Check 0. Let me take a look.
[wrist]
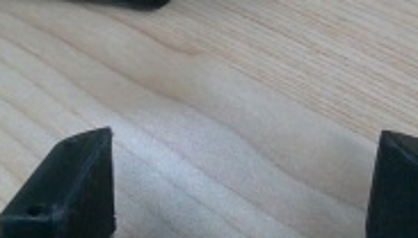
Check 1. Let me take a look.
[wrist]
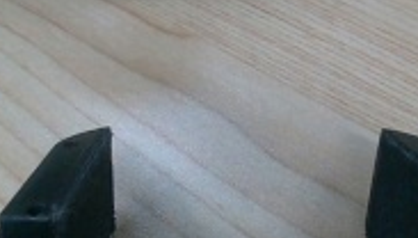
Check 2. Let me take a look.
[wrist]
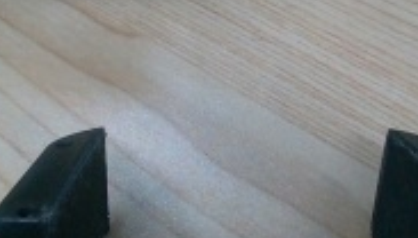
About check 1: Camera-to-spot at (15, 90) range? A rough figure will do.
125 millimeters
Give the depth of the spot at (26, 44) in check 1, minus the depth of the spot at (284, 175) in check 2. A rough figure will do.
22 millimeters
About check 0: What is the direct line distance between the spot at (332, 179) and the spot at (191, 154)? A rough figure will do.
34 millimeters
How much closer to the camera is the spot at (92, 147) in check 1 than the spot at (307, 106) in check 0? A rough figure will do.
46 millimeters
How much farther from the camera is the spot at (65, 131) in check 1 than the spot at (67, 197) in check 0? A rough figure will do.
51 millimeters
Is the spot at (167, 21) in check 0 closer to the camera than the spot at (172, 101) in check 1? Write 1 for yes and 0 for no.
0
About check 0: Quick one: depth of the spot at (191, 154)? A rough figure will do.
122 millimeters
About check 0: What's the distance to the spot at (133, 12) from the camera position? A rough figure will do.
148 millimeters
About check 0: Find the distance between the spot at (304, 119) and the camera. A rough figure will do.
127 millimeters
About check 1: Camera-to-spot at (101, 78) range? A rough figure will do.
127 millimeters
